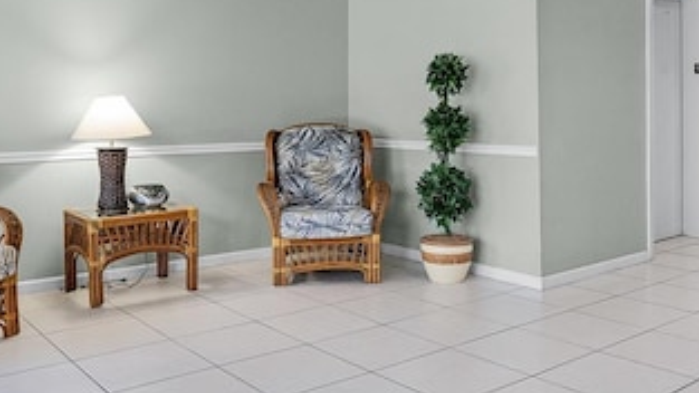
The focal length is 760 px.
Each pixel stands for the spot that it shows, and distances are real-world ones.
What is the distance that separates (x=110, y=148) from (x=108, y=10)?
105 cm

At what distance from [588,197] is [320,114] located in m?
2.31

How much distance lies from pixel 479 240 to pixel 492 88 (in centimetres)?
108

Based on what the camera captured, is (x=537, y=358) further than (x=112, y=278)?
No

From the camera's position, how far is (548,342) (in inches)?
155

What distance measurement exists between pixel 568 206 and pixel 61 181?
11.3 feet

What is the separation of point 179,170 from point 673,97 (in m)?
4.34

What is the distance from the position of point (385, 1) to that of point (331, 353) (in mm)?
3303

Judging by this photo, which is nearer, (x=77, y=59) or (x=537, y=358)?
(x=537, y=358)

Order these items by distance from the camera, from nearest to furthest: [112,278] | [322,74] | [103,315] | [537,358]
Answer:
[537,358] < [103,315] < [112,278] < [322,74]

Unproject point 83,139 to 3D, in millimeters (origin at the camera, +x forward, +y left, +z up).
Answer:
(4817, 1693, 369)

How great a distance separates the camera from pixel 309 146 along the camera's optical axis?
224 inches

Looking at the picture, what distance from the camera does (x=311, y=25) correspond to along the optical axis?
6.27 m

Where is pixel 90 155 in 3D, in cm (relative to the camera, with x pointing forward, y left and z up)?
(523, 179, 29)

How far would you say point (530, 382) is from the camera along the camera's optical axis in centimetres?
339

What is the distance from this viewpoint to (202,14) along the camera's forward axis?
18.6 ft

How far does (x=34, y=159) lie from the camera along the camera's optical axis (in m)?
5.00

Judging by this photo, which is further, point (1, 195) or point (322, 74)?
point (322, 74)

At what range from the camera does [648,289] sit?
502 centimetres

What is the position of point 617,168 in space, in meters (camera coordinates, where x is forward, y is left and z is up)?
(5.53, -1.95, 0.21)

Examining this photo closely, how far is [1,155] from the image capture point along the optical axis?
485 cm

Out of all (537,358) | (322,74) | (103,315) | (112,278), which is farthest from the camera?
(322,74)

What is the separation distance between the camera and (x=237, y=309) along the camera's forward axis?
4.62 meters
